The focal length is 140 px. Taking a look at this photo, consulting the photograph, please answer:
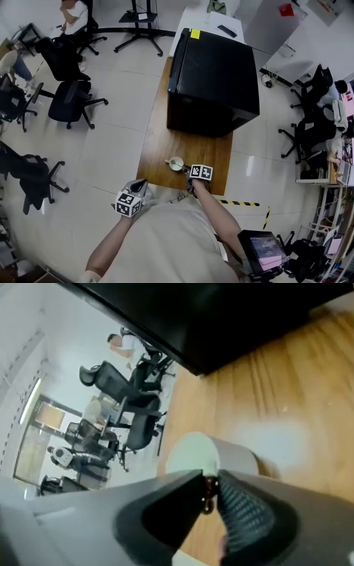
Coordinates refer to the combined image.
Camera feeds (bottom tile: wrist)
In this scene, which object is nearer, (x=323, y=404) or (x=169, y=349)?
(x=323, y=404)

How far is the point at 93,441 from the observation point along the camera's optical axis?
7.508 ft

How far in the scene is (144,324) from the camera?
0.225 m

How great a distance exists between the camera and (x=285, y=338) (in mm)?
172

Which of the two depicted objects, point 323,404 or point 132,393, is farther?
point 132,393

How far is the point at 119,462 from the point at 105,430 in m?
1.610

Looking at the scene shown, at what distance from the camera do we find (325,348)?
11.4 cm

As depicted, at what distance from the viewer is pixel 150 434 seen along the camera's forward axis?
1.319 meters

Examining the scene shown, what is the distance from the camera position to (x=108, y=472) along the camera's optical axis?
3464 mm

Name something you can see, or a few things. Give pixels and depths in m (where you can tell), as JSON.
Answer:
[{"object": "cup", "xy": [192, 453], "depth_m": 0.149}, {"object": "spoon", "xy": [208, 495]}]

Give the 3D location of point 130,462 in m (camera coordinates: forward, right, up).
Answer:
(2.637, -0.863, -0.696)

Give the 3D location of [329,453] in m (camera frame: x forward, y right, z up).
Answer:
(0.100, 0.159, -0.038)

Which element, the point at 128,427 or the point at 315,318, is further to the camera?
the point at 128,427

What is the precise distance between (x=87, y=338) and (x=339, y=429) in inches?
135.52

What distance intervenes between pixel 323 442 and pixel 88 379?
1.606 meters

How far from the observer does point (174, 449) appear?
17.8 centimetres

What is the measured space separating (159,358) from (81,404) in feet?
11.417

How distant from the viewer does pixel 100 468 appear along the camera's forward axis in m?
3.339
